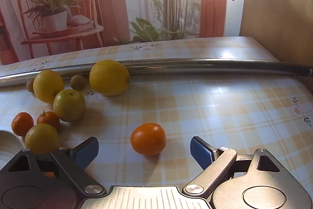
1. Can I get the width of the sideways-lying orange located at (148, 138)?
3.9 centimetres
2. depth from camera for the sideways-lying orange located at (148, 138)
17.7 centimetres
